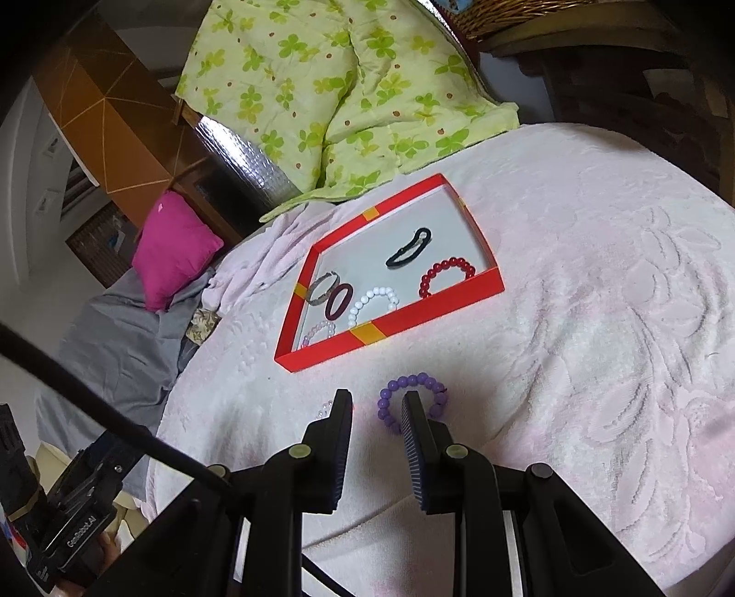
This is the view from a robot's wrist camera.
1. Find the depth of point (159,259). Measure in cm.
about 76.6 cm
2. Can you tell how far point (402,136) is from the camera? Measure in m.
about 0.669 m
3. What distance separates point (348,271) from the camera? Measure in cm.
about 41.1 cm
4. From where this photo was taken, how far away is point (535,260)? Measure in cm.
about 24.2 cm
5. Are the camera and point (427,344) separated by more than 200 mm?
yes
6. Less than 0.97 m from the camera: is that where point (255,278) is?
yes
